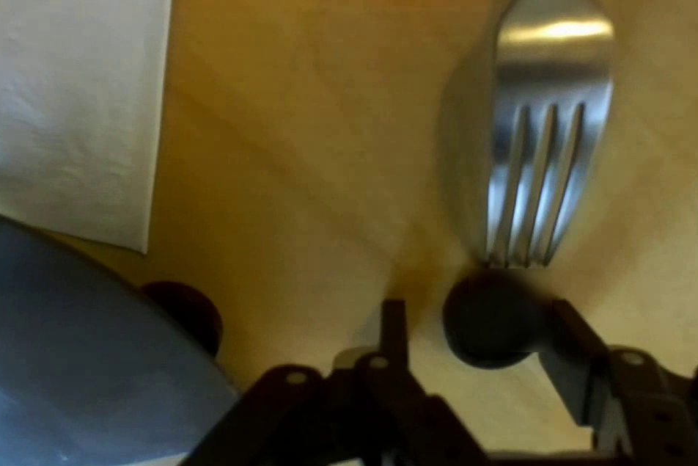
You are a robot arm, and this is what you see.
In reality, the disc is 3.0 cm wide.
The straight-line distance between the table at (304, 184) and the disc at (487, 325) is 6.7 cm.
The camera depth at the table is 14.8 cm.
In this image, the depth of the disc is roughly 15.9 cm.
